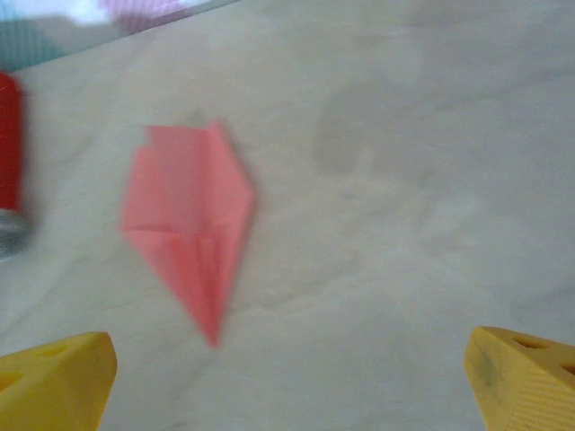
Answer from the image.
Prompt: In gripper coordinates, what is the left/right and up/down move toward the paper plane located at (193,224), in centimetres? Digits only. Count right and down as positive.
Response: [-8.4, 7.6]

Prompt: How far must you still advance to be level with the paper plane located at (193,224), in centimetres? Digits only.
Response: 21.7

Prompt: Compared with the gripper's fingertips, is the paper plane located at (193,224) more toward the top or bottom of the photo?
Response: top

